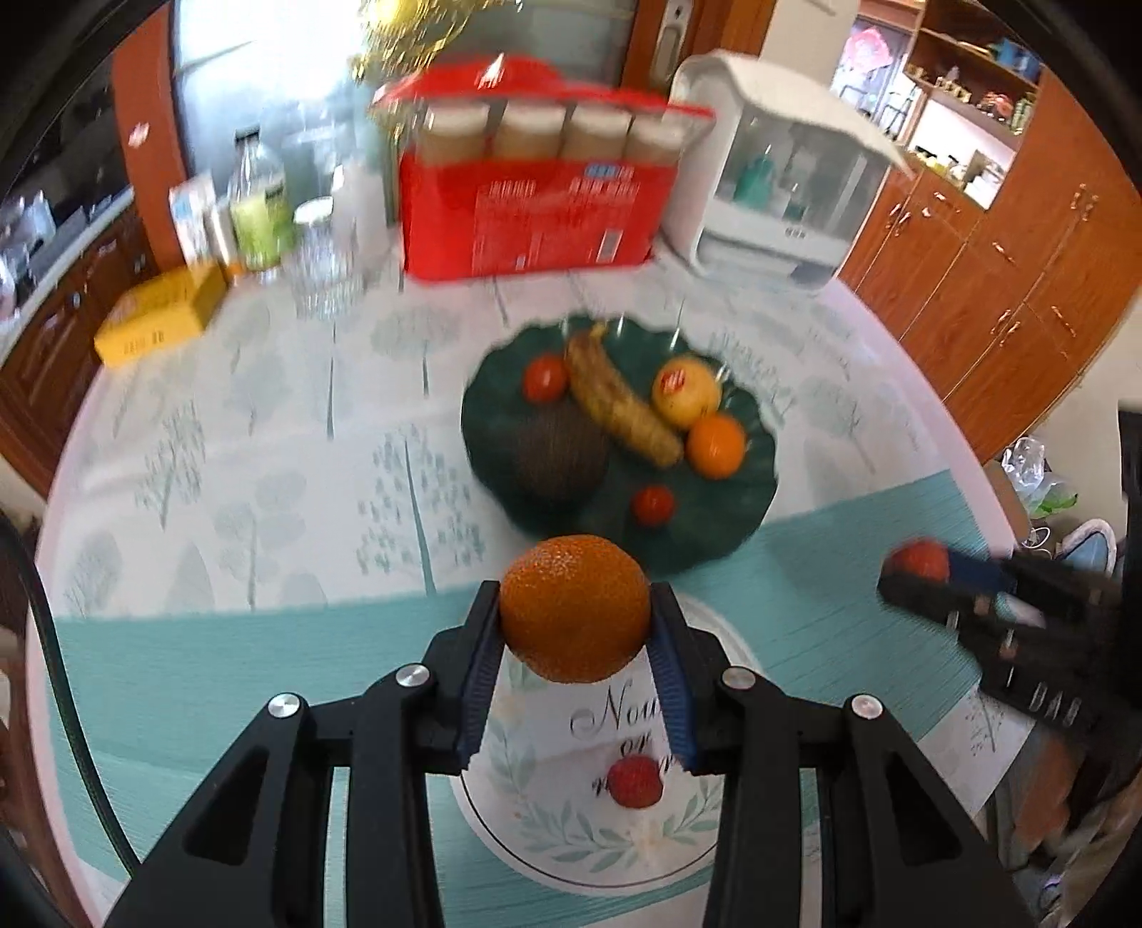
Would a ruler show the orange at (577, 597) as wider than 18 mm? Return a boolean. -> True
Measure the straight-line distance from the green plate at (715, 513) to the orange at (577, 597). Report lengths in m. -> 0.228 m
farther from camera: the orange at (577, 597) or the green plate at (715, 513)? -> The green plate
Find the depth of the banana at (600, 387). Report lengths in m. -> 0.310 m
